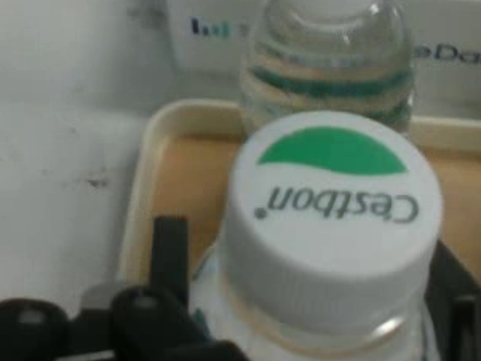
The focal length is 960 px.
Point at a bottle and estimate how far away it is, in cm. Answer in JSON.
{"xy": [329, 45], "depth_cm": 28.8}
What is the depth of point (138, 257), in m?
0.414
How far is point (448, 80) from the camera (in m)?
0.434
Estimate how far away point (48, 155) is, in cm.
45.5
